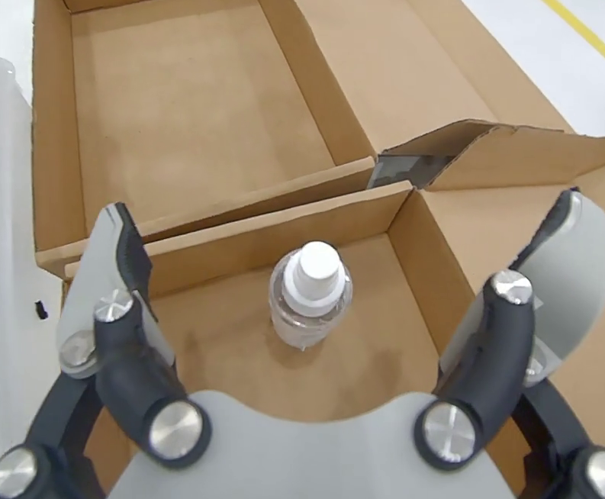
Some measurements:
Prompt: Need depth of point (387, 292) from the camera. Answer in a sentence.
Response: The distance from the camera to point (387, 292) comes out to 27.8cm.

Prompt: Compute the depth of point (576, 388) in camera coordinates. Answer in a sentence.
Response: The depth at point (576, 388) is 20.8cm.

Prompt: Can you tell me which is farther away, point (584, 11) or point (466, 226)? Answer in a sentence.
Response: Looking at point (584, 11) and point (466, 226), the one further back is point (584, 11).

Prompt: Report the depth value at point (121, 114). Answer in a sentence.
Response: Point (121, 114) sits 32.5cm from the camera.

Prompt: what's the real distance point (577, 56) to point (584, 11)
Answer in a sentence.
Response: The vector from point (577, 56) to point (584, 11) has a length of 39.3cm.

Prompt: I'd like the distance from the camera to point (577, 56). Answer in a sentence.
Response: The range from the camera to point (577, 56) is 125.9cm.

Prompt: Checking: how far is point (251, 204) from my camera right now? Answer in a sentence.
Response: The range from the camera to point (251, 204) is 22.6cm.

